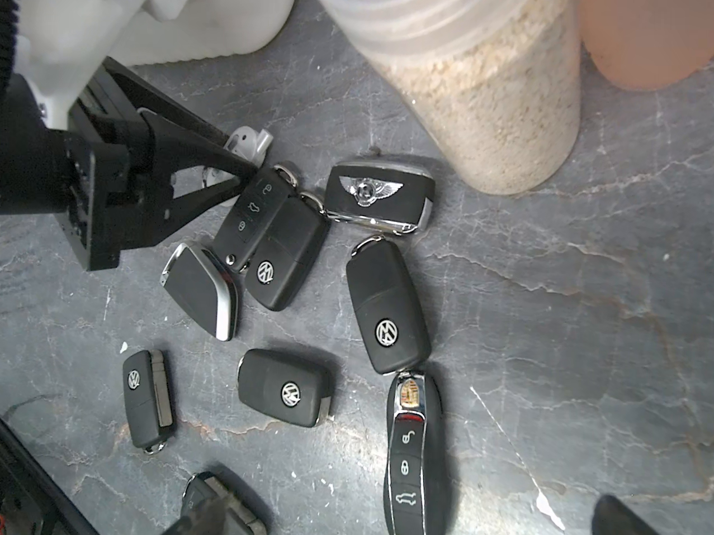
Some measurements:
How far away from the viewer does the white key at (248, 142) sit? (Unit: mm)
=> 269 mm.
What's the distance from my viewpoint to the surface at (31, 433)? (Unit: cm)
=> 40.0 cm.
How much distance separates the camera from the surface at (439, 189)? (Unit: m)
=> 0.202 m.
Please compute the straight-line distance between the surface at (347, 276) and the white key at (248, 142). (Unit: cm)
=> 12.1 cm.
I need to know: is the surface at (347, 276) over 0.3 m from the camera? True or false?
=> False.
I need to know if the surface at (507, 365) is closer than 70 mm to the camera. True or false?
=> False.
